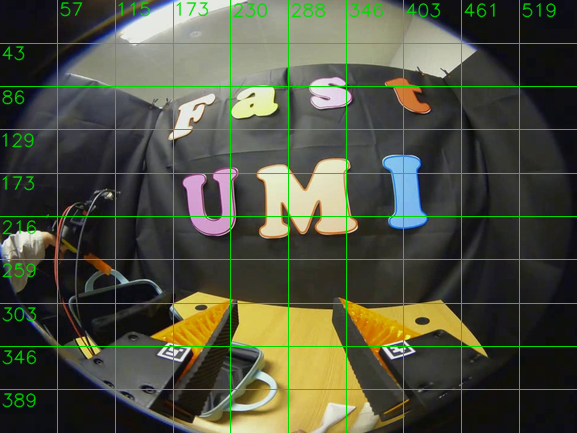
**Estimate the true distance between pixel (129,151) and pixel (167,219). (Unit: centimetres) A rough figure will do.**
55

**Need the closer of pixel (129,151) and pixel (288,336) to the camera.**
pixel (288,336)

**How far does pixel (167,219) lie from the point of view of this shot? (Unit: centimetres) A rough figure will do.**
84

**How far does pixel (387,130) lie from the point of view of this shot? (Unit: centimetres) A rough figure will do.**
68

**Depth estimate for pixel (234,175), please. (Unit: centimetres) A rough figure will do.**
78

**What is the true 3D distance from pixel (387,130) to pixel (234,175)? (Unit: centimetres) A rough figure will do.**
70

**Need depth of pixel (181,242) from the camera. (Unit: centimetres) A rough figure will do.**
83

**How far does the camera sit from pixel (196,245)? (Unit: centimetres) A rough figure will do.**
81

